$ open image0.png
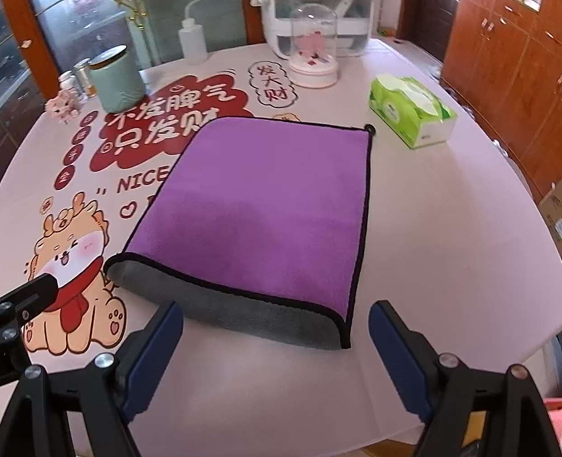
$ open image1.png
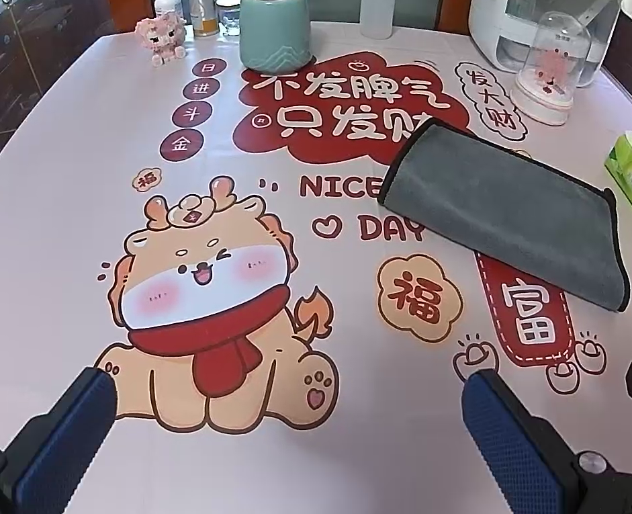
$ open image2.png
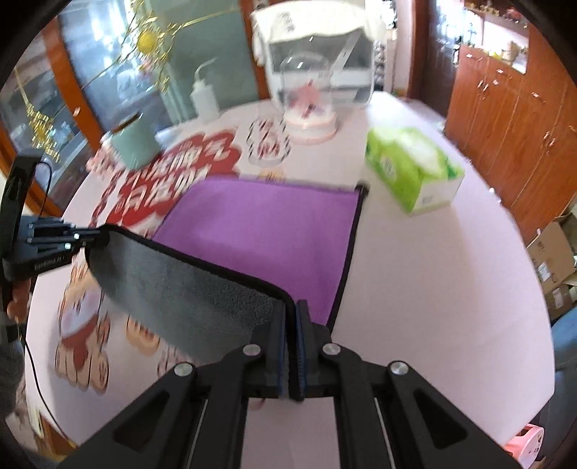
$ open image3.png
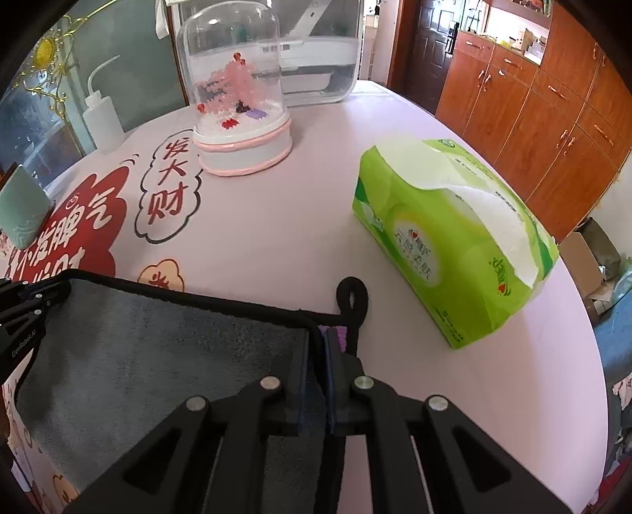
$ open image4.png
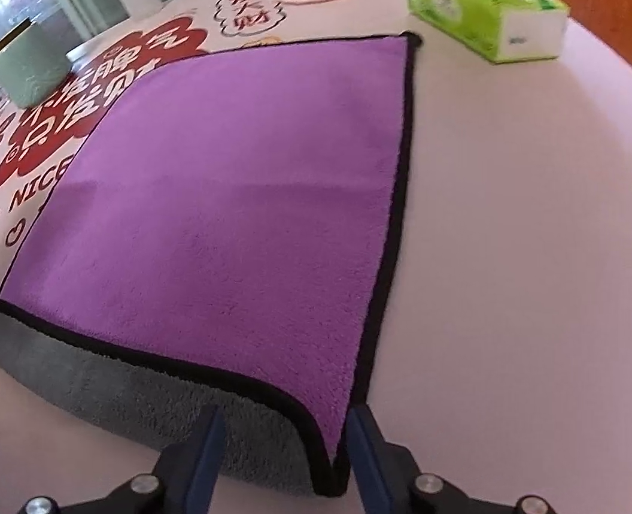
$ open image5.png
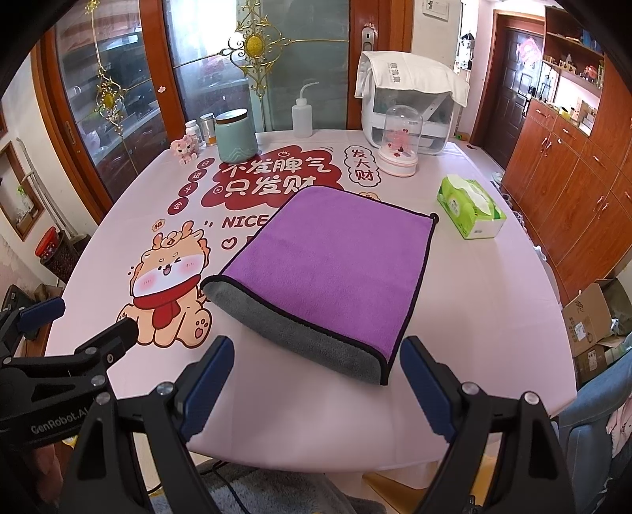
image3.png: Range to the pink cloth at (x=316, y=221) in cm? 18.8
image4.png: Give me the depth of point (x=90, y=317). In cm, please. 18.7
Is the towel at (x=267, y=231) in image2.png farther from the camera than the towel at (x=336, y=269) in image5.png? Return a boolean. false
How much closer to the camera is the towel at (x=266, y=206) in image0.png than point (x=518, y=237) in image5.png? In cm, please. 6.8
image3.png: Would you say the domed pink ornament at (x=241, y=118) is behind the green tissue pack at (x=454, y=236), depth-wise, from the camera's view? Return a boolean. true
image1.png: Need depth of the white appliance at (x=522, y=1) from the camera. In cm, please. 52.7
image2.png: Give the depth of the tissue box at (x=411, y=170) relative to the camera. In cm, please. 23.7
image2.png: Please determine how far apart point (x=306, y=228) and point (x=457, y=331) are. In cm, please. 22.4
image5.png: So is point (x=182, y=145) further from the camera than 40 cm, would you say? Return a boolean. true
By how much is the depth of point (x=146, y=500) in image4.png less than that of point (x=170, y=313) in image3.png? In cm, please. 7.8
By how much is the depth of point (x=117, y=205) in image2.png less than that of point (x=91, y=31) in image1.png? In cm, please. 109.6
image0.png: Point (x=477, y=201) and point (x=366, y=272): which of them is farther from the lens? point (x=477, y=201)
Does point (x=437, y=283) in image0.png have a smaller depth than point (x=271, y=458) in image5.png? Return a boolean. false
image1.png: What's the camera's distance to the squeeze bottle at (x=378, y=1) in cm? 62.6
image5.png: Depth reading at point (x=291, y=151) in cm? 62.2
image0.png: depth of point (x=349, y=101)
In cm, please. 48.4
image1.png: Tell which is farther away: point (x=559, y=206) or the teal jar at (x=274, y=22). teal jar at (x=274, y=22)
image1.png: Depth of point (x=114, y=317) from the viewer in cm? 34.4
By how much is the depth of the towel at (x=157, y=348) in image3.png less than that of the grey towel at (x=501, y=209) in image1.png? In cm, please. 30.0
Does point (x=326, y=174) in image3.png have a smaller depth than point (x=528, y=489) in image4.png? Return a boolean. false
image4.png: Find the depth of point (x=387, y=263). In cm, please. 17.5
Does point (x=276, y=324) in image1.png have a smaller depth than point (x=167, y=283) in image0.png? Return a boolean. false
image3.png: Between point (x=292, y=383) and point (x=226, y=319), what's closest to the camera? point (x=292, y=383)
